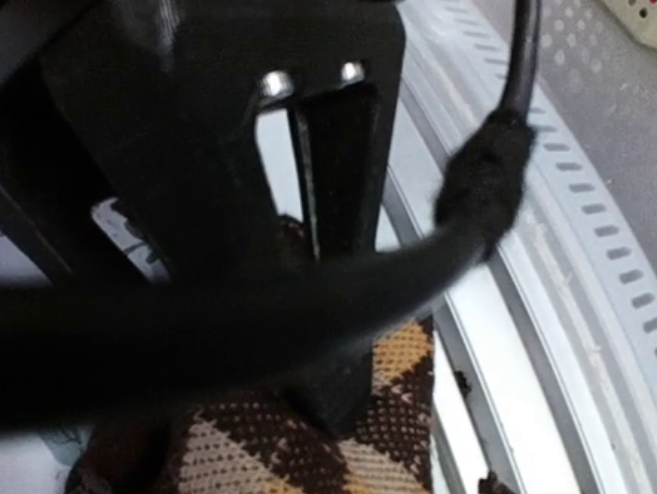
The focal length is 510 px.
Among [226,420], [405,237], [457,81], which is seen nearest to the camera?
[226,420]

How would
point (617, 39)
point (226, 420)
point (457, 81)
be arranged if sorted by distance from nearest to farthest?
point (226, 420) < point (457, 81) < point (617, 39)

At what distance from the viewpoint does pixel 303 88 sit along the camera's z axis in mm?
65

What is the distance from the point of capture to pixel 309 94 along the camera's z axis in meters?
0.067

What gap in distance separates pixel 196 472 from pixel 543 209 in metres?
0.161

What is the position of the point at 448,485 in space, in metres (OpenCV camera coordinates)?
(0.032, 0.062, 0.121)

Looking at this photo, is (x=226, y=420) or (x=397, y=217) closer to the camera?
(x=226, y=420)

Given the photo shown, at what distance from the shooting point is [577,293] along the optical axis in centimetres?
16.6

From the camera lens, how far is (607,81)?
267mm

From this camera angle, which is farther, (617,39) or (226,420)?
(617,39)

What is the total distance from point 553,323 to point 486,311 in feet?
0.088

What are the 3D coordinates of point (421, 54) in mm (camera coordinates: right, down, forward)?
(43, -86, 215)

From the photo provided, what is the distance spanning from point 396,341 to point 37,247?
0.071 m

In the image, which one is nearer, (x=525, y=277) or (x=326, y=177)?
(x=326, y=177)

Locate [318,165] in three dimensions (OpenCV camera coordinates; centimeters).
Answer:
(-0.2, -1.5, 9.3)

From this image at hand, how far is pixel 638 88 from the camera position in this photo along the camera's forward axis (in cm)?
28.0

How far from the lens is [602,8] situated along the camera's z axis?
0.345 meters

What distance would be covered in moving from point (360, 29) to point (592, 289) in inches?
5.53

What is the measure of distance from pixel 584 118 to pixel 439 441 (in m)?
0.187

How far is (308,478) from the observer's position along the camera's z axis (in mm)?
71

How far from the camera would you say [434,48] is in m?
0.221

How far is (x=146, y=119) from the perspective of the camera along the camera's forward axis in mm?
49

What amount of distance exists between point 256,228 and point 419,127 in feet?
0.468
